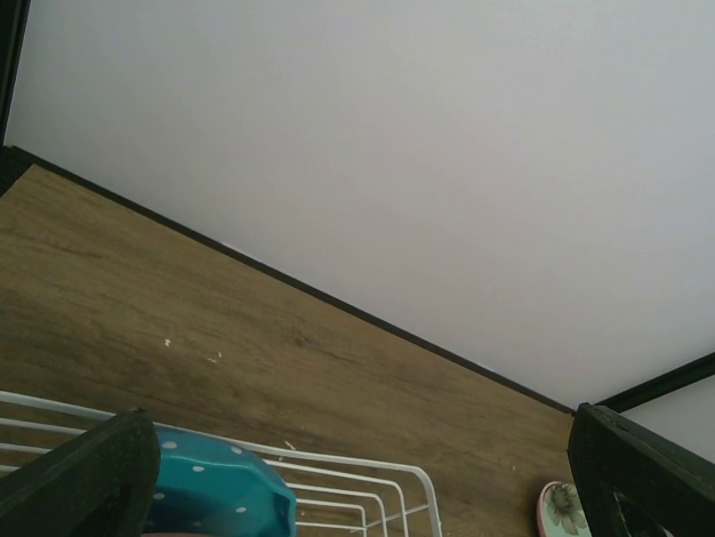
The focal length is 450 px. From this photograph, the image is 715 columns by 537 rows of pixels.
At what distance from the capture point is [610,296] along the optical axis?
74.9cm

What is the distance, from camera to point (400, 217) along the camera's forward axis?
0.626 metres

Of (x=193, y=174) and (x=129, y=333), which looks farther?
(x=193, y=174)

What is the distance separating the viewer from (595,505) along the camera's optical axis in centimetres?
8.4

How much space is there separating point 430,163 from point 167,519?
46.0cm

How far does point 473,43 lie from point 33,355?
20.84 inches

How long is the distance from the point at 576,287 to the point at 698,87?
333 millimetres

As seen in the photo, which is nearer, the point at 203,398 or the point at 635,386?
the point at 203,398

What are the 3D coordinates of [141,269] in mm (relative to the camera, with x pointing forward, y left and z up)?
(533, 258, -1)

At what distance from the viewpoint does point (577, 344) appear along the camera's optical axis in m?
0.846

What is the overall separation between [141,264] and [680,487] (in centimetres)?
56.6

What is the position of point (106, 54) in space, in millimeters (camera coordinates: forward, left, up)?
(471, 265, 226)

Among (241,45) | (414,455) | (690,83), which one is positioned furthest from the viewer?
(414,455)

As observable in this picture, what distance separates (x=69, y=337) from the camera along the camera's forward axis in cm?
43.8

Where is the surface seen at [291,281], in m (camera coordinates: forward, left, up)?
(0.700, 0.102, -0.021)

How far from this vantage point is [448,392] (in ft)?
2.470

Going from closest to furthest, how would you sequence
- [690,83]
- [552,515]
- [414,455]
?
1. [690,83]
2. [414,455]
3. [552,515]

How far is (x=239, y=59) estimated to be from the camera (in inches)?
18.73

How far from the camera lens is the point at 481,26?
0.456 m

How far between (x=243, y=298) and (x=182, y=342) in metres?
0.113

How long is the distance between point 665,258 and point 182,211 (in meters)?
0.730

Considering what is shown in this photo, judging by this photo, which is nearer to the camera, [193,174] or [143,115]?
[143,115]

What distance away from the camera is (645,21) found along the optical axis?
45.4 cm
